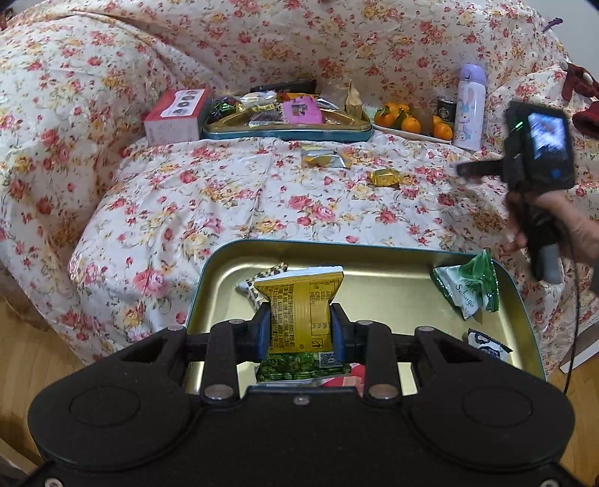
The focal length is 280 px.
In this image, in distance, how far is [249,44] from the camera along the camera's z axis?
1.478 ft

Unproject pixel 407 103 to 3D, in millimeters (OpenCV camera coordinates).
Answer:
(250, -333, 571)

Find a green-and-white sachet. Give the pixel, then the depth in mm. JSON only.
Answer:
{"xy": [470, 289], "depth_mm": 237}

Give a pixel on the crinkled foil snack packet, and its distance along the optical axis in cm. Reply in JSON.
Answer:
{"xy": [300, 314], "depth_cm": 13.1}

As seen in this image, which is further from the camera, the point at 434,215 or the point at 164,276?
the point at 434,215

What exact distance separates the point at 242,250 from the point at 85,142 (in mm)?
298

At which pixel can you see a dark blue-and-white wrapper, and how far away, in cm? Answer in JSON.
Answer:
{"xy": [486, 342], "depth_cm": 20.1}

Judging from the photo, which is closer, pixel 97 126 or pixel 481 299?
pixel 481 299

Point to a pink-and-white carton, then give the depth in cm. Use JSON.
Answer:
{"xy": [174, 116], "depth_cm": 39.6}

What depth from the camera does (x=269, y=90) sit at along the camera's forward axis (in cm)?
52.1

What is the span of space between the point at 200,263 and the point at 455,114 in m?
0.592

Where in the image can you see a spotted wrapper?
(275, 271)

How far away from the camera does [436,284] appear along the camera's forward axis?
26.7cm

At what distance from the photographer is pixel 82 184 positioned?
305 mm

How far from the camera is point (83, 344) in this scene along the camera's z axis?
29.3 cm

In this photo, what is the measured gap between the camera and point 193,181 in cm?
36.3

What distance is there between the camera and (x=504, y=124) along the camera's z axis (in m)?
0.444

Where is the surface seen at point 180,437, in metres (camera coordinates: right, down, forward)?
(-0.025, 0.040, 0.043)

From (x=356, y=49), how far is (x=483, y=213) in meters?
0.407

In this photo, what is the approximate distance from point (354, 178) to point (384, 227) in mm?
102

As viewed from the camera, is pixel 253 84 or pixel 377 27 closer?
pixel 377 27

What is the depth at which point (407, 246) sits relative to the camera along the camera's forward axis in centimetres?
30.2
